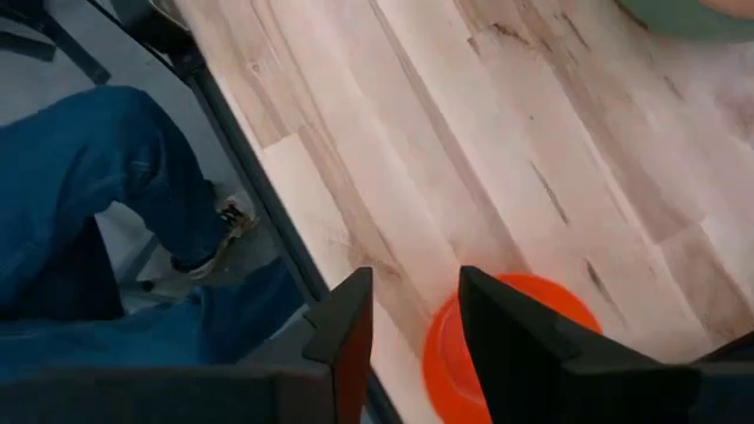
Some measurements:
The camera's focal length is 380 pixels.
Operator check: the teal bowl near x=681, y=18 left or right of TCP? Right.
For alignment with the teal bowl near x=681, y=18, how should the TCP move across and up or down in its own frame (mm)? 183 mm right; 89 mm up.
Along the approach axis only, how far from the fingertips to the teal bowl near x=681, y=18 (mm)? 176 mm.
